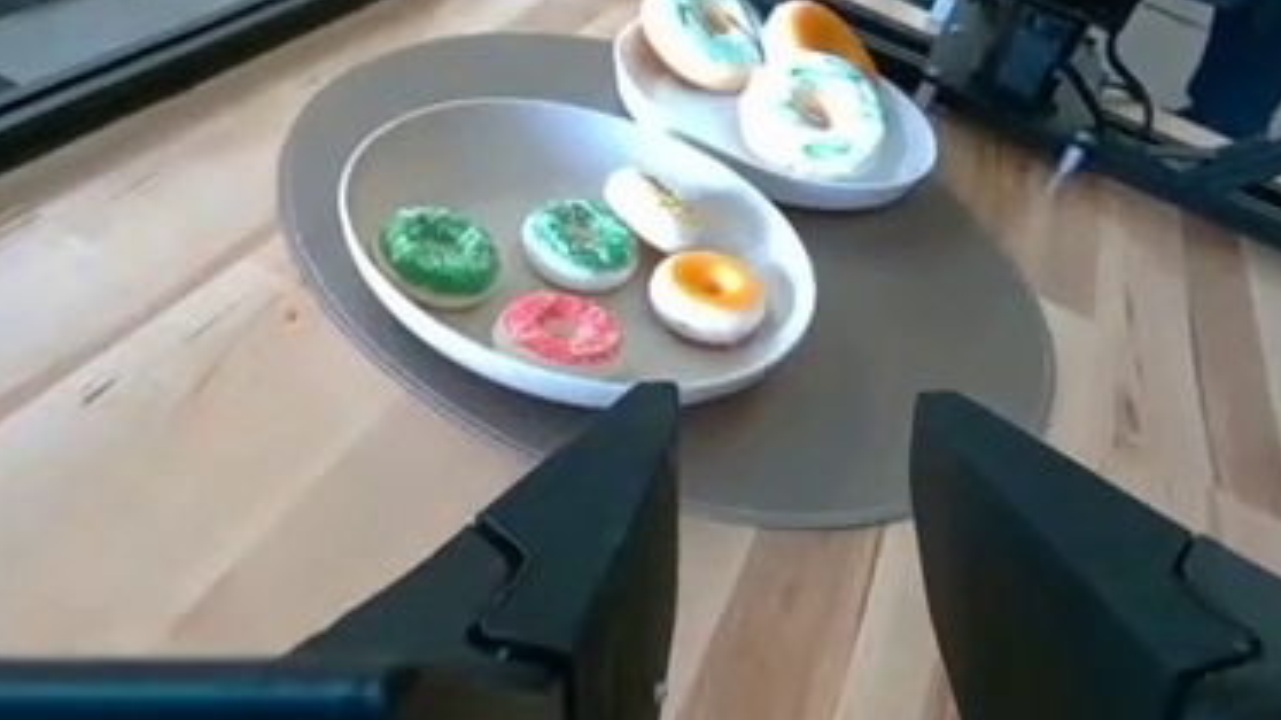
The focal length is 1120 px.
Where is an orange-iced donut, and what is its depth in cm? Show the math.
Position in the image: (704, 291)
Edges: (652, 297), (766, 297)
Size in pixels = 766 − 652 = 114 px
Actual size ≈ 4.8 cm
Distance from the camera = focal length × actual size / size in pixels = 1120 × 4.8 / 114 = 47.2 cm
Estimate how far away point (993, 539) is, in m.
0.09
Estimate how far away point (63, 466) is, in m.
0.34
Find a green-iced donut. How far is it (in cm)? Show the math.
Position in the image: (439, 246)
Edges: (383, 258), (497, 258)
Size in pixels = 497 − 383 = 114 px
Actual size ≈ 4.4 cm
Distance from the camera = focal length × actual size / size in pixels = 1120 × 4.4 / 114 = 43.2 cm
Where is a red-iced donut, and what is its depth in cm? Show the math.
Position in the image: (552, 325)
Edges: (497, 330), (621, 330)
Size in pixels = 621 − 497 = 124 px
Actual size ≈ 4.7 cm
Distance from the camera = focal length × actual size / size in pixels = 1120 × 4.7 / 124 = 42.5 cm
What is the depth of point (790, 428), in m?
0.45
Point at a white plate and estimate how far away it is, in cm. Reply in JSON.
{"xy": [483, 156], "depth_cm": 51.3}
